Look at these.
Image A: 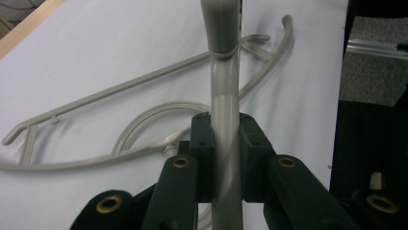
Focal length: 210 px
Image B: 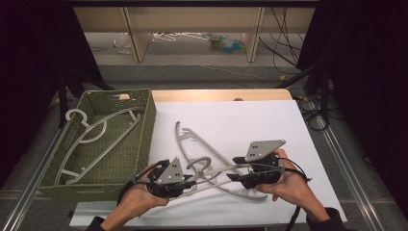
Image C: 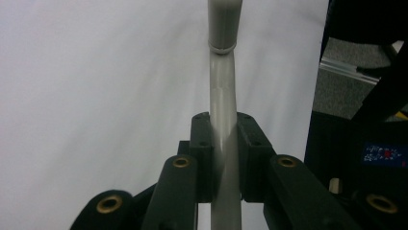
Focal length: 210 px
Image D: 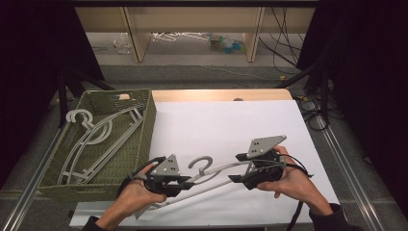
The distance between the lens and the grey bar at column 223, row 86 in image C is 11 centimeters.
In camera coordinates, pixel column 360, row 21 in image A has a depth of 113 centimeters.
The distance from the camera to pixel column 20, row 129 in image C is 22 centimeters.
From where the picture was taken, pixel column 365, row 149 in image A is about 25 centimeters away.
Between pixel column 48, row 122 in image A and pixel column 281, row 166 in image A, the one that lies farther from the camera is pixel column 48, row 122 in image A.
